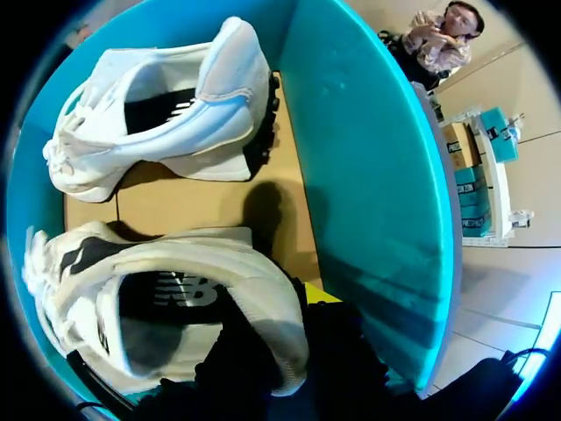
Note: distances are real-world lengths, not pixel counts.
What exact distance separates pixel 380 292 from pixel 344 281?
0.144ft

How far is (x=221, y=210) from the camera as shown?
161 mm

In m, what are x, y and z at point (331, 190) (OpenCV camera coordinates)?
(0.027, -0.017, 0.125)

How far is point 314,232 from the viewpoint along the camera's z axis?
0.18 metres

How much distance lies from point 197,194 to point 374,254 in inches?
6.05

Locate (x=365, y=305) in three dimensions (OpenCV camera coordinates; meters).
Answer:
(0.048, 0.059, 0.104)

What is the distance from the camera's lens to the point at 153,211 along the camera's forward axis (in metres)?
0.14

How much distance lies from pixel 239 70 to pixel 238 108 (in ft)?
0.07

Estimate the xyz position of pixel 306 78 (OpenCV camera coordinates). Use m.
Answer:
(0.011, -0.108, 0.116)

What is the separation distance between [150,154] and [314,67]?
12.2cm

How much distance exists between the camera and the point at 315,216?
0.543ft

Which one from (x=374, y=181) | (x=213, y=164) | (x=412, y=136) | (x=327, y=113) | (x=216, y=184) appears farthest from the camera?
(x=216, y=184)

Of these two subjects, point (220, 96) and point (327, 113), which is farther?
point (327, 113)

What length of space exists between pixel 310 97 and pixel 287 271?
0.504ft

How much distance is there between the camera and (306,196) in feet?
0.58

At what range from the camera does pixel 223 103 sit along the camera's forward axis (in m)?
0.07

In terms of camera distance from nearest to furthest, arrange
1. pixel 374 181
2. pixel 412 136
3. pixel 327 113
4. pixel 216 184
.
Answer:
pixel 412 136 < pixel 374 181 < pixel 327 113 < pixel 216 184

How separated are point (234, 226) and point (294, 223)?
5.6 cm

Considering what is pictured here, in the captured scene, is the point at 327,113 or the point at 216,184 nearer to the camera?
the point at 327,113

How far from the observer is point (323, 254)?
0.16 meters

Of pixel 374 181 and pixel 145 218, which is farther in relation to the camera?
pixel 145 218

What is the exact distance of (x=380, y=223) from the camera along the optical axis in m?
0.08

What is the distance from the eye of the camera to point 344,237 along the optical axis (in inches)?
4.70
